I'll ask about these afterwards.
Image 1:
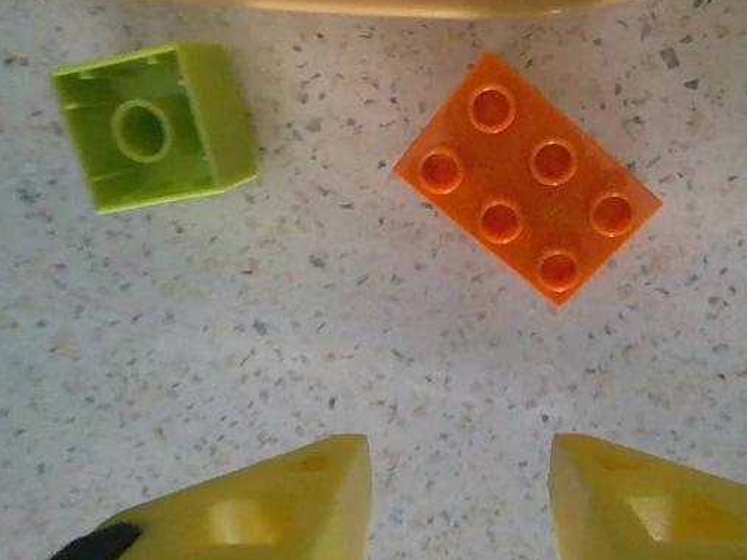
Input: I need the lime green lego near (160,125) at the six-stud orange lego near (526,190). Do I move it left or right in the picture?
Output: right
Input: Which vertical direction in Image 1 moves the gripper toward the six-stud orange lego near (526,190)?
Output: up
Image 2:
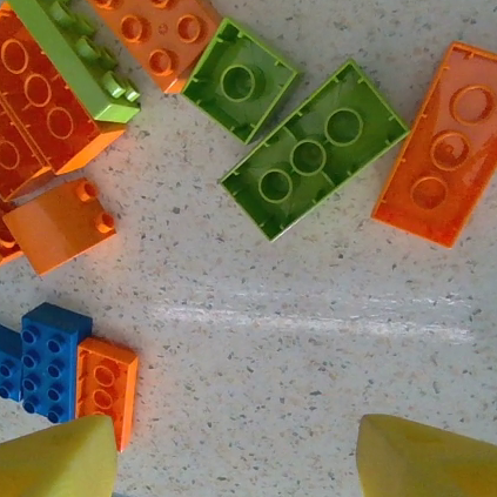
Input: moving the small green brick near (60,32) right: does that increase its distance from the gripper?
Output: No
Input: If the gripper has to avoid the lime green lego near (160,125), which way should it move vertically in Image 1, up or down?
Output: down
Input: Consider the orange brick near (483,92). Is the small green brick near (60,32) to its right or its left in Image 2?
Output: left
